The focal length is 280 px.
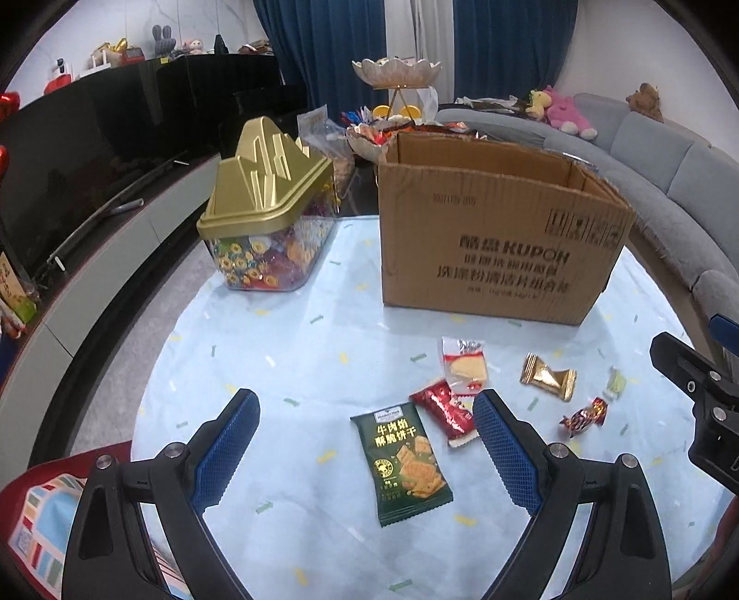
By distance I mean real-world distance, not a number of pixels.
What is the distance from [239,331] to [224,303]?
57 millimetres

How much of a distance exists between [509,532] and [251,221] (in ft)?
1.151

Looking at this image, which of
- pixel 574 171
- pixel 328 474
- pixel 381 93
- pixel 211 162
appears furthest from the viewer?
pixel 381 93

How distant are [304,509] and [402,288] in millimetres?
214

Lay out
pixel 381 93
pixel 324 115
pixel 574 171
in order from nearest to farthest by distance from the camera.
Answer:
pixel 574 171
pixel 324 115
pixel 381 93

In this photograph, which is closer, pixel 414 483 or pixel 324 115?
pixel 414 483

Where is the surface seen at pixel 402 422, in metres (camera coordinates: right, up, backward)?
(0.027, -0.081, -0.200)

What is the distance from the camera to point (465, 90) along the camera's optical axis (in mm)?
1842

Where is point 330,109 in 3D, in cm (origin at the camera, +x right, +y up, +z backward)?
(-32.8, 184.3, -206.3)

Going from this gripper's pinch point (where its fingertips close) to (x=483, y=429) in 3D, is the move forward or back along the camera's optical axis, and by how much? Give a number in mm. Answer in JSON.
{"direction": "back", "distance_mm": 31}

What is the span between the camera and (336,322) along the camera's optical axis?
29.0cm

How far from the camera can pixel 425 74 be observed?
417 mm

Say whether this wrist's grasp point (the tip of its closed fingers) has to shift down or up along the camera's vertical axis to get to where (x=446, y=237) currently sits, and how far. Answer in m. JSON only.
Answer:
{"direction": "up", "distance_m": 0.098}

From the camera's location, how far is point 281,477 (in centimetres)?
18.3

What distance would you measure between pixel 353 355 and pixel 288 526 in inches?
6.34

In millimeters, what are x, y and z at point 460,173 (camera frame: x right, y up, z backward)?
(68, 101, -180)

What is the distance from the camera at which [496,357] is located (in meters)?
0.246

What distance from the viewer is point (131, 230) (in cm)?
81.6

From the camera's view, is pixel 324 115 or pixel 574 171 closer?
pixel 574 171

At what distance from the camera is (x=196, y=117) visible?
1173mm

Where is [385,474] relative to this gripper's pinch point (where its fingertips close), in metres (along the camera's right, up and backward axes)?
(0.014, -0.076, -0.043)

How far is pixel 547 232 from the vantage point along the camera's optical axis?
19.3 centimetres

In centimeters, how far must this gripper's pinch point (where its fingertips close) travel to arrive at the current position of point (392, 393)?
10.7

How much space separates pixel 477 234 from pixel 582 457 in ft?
0.693

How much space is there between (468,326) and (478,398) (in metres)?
0.176

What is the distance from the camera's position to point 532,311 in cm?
26.0

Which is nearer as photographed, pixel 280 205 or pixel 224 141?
pixel 280 205
